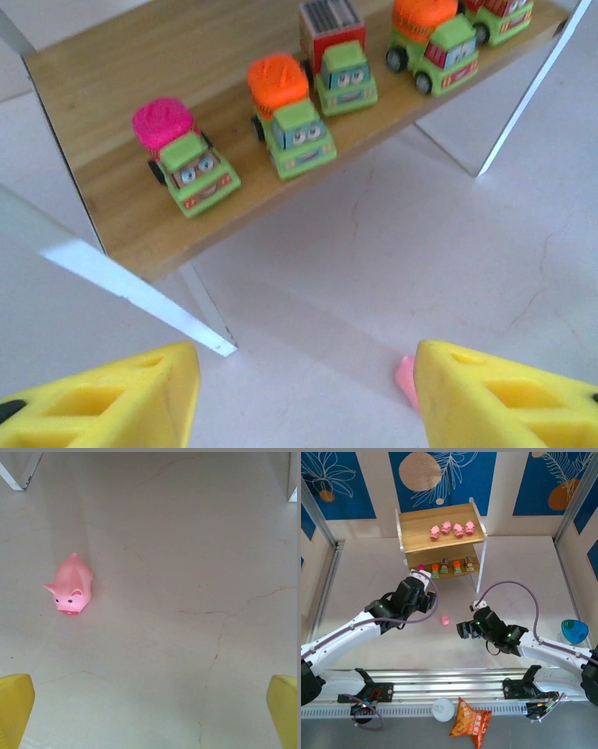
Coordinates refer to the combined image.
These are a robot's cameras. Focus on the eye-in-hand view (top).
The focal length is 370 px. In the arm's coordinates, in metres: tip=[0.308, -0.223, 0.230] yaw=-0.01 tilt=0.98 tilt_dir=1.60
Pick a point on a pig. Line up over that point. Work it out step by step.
Pig: at (404, 378)
Spot straight below the gripper: (322, 411)
Error right in the image ≈ 0.060 m
Error up in the image ≈ 0.020 m
Image right, in the arm's axes = (cos(yaw), sin(yaw)) = (cos(-0.01), sin(-0.01)) = (1.000, -0.010)
Image up, in the arm's axes = (-sin(yaw), cos(yaw)) = (0.010, 1.000)
Move = error right × image right + error up × image up = 0.060 × (1.000, -0.010) + 0.020 × (0.010, 1.000) = (0.060, 0.019) m
Goal = tip + move = (0.308, -0.223) + (0.060, 0.019) = (0.368, -0.204) m
Distance to move = √(0.060² + 0.019²) = 0.063 m
Lined up already (within 0.02 m)? 0.063 ≥ 0.02, so no
